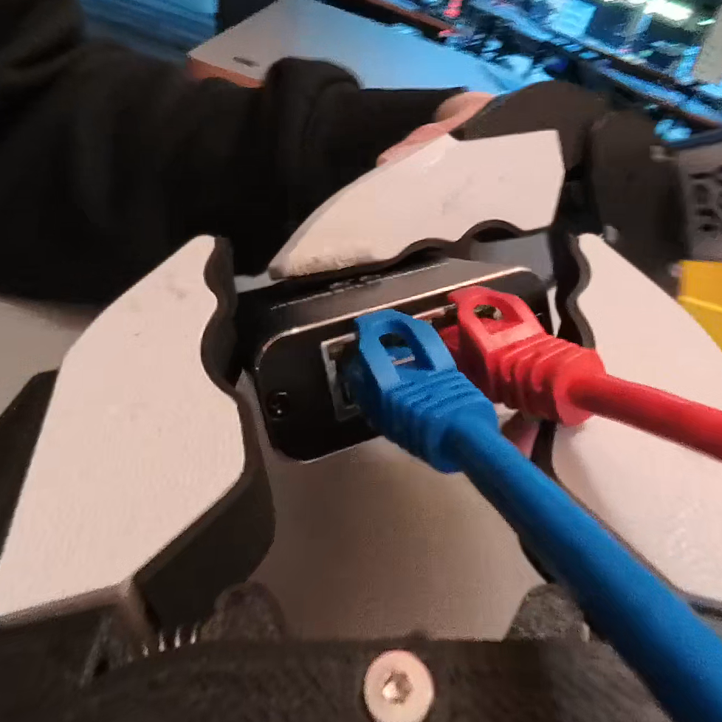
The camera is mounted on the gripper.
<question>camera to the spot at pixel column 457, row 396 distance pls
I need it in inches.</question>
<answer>About 3.4 inches.</answer>
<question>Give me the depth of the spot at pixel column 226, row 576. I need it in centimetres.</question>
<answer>I'd estimate 7.7 centimetres.</answer>
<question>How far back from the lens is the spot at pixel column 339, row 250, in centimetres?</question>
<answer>The depth is 12.8 centimetres.</answer>
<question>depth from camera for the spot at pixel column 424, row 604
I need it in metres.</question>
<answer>0.251 metres from the camera.</answer>
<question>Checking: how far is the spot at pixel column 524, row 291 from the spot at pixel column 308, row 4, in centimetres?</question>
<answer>The distance is about 173.5 centimetres.</answer>
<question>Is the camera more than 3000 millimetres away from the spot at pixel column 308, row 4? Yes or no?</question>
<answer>no</answer>
